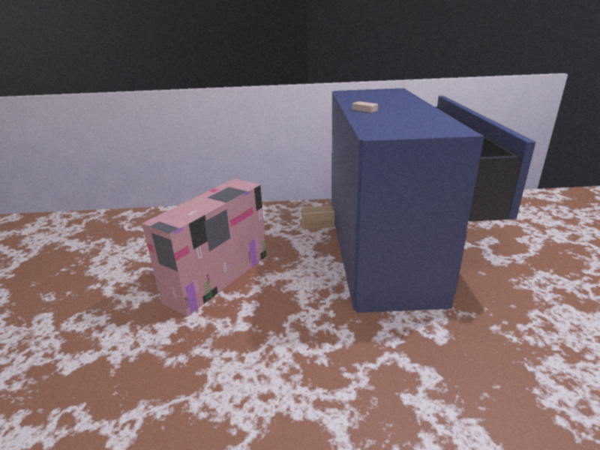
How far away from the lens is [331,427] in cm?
46.2

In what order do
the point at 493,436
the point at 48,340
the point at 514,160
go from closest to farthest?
the point at 493,436 < the point at 514,160 < the point at 48,340

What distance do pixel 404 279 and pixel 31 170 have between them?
4.264 feet

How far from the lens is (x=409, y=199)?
547 millimetres

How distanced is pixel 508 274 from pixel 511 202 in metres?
0.202

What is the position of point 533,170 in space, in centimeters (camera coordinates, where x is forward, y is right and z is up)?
(137.6, 82.2, 19.1)

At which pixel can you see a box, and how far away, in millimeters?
(206, 244), 642 millimeters

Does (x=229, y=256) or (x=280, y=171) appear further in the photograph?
(x=280, y=171)

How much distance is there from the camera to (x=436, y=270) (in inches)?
23.75

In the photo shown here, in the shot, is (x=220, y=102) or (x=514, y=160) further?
(x=220, y=102)

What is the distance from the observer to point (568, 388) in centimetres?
49.8

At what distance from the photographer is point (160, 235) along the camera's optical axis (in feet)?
1.930

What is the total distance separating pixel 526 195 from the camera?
1022 millimetres

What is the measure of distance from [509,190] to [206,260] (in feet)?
1.574

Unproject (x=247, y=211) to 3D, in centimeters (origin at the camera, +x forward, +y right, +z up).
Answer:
(71.3, -9.6, 2.5)

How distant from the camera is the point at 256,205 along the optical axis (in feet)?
2.410

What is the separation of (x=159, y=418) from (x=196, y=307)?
0.664 feet

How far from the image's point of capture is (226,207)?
0.664 meters

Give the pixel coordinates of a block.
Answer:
[318,217]
